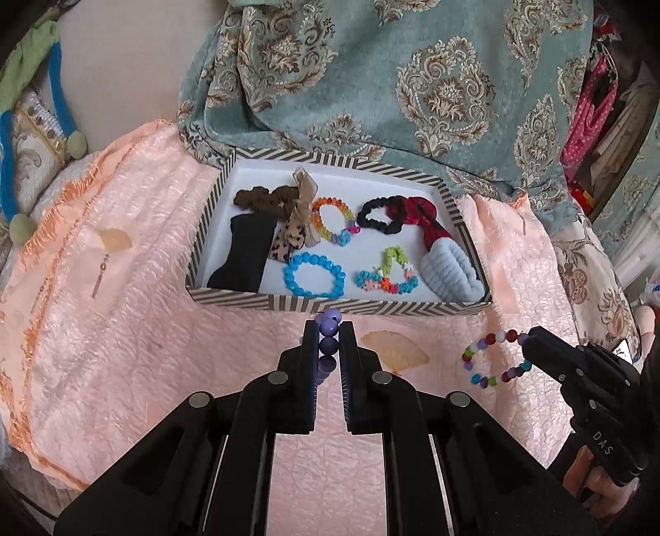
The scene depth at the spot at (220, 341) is 8.3 in.
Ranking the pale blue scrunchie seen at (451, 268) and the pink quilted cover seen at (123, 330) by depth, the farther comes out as the pale blue scrunchie.
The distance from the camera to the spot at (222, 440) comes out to 2.5 in.
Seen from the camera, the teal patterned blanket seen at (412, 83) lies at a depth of 13.1 in.
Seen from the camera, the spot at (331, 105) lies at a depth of 14.5 in.
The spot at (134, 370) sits 6.4 in from the camera.
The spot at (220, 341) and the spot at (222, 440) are 6.4 in apart.
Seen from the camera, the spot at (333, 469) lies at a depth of 6.5 in.
